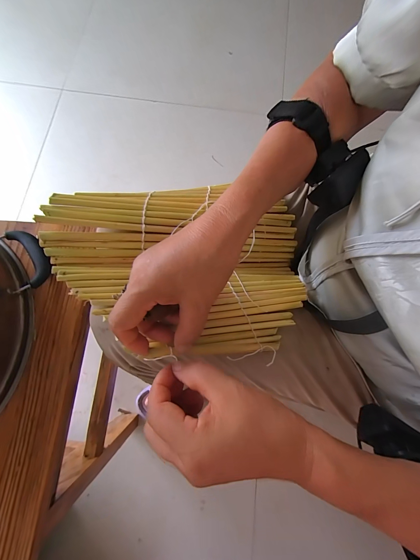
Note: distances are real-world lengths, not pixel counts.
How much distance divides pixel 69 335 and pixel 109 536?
0.648 meters

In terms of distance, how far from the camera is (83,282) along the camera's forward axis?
0.248m

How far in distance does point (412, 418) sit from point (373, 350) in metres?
0.085

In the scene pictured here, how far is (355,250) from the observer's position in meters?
0.215

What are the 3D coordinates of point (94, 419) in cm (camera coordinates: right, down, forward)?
(-19.6, 23.6, 42.5)

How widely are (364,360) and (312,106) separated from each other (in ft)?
0.820

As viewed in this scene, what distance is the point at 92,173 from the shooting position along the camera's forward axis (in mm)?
849

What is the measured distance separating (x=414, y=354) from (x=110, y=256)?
28.8cm

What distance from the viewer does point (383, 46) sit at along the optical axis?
0.599 feet

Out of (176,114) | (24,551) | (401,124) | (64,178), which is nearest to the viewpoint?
(401,124)

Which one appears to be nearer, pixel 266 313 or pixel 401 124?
pixel 401 124

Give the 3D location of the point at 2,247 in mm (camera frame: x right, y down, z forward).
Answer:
(-266, -41, 322)

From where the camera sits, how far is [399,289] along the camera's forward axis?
192mm

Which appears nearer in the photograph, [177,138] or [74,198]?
[74,198]

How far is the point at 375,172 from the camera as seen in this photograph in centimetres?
21.0

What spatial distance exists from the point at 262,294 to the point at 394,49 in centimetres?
21.8

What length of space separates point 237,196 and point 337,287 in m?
0.160

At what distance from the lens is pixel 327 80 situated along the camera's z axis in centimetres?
22.4

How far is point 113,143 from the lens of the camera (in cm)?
86.7

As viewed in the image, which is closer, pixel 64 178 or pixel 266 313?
pixel 266 313

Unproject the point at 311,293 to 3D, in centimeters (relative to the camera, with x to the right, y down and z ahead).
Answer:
(12.6, 1.7, 31.3)

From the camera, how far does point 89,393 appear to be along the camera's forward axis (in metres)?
0.686

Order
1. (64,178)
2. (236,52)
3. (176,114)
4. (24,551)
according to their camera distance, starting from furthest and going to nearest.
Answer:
1. (236,52)
2. (176,114)
3. (64,178)
4. (24,551)
